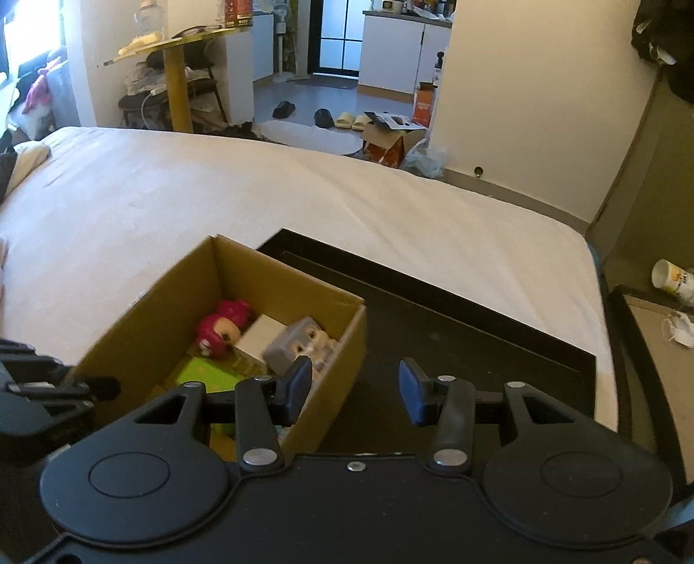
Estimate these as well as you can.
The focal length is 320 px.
The point at (286,248) lies at a distance from the cube toy @ (289,345) of about 177 mm.
Comparing the cube toy @ (289,345) and the point at (148,199), the more distant object is the point at (148,199).
The charger block @ (257,339) is at a depth of 264 mm.
The camera is separated from the point at (452,426) by 67 mm.
In this image, the depth of the point at (355,185) is roughly 498 mm.
